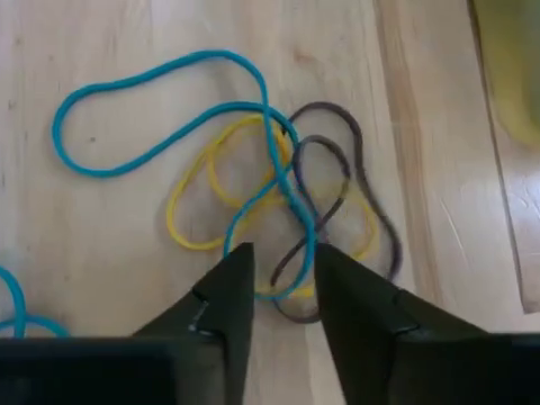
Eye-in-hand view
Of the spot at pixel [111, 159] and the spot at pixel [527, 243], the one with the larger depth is the spot at pixel [527, 243].
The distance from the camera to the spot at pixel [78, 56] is 12.4 cm.
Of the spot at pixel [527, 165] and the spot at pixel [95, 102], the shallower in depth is the spot at pixel [95, 102].
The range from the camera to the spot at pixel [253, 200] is 12.9 cm.
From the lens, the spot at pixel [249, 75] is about 13.5 cm away.
